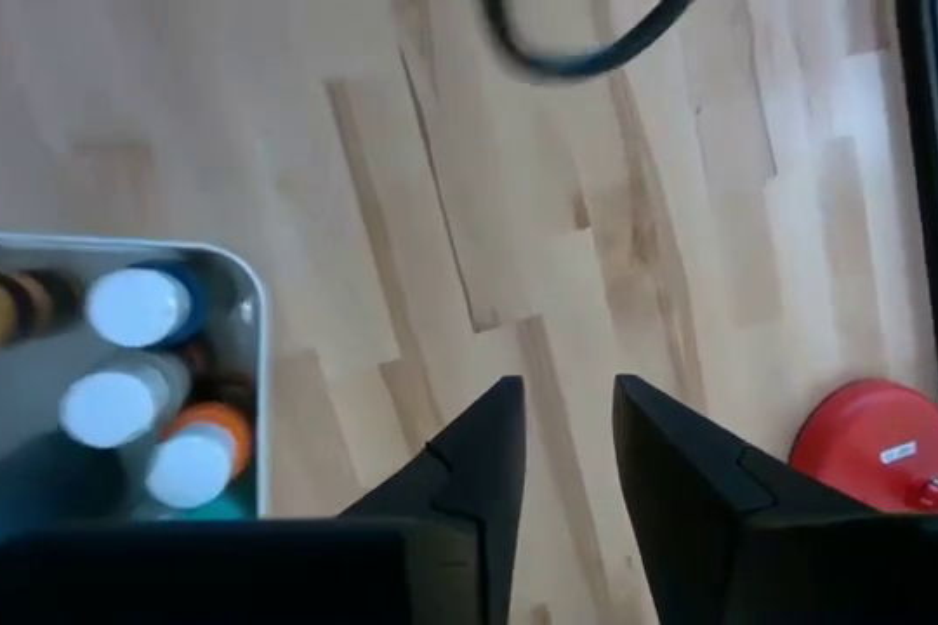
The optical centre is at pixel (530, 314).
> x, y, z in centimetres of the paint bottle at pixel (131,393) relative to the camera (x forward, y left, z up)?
(19.6, 13.8, -3.0)
